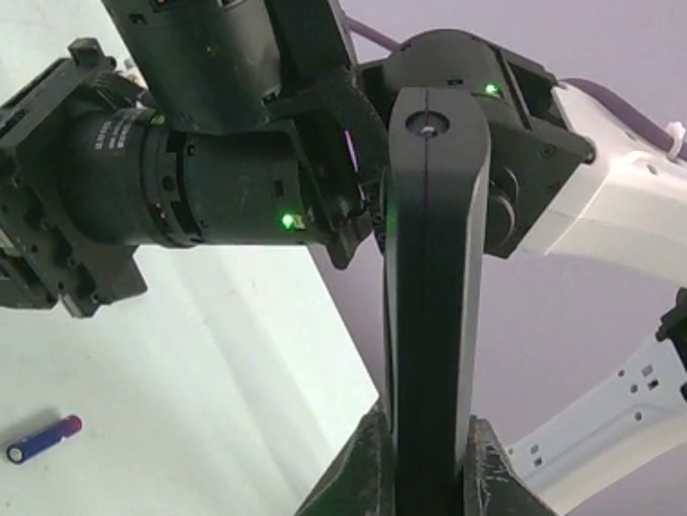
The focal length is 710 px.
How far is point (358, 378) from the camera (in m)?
0.789
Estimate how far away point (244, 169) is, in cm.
26.0
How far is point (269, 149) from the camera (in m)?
0.256
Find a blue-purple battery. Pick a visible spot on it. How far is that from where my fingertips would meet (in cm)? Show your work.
Where the fingertips would meet: pixel (433, 409), depth ≈ 14.9 cm
Blue-purple battery: pixel (49, 436), depth ≈ 35.3 cm
Forward = object depth - fingertip depth = 35.3 - 14.9 = 20.4 cm
Right of the fingertips ≈ -19.5 cm
Down from the fingertips ≈ 3.8 cm
Straight-line distance = sqrt(forward^2 + right^2 + down^2) = sqrt(20.4^2 + (-19.5)^2 + 3.8^2) = 28.5 cm
